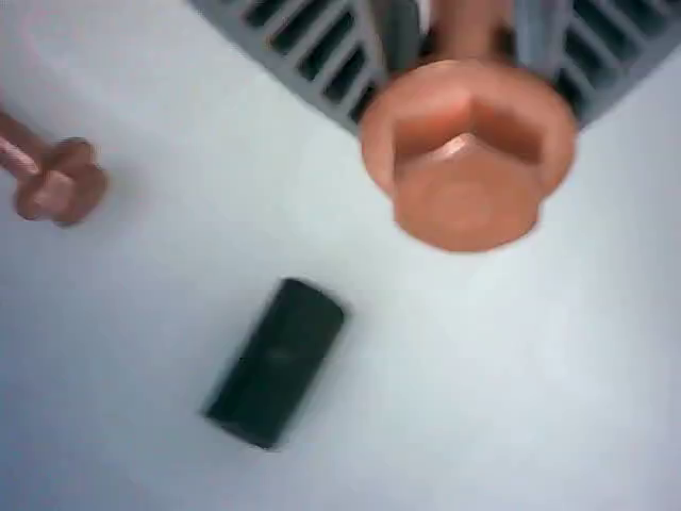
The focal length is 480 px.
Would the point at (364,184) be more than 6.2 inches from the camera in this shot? Yes.
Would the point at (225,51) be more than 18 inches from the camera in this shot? No.
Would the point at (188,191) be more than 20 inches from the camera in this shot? No.
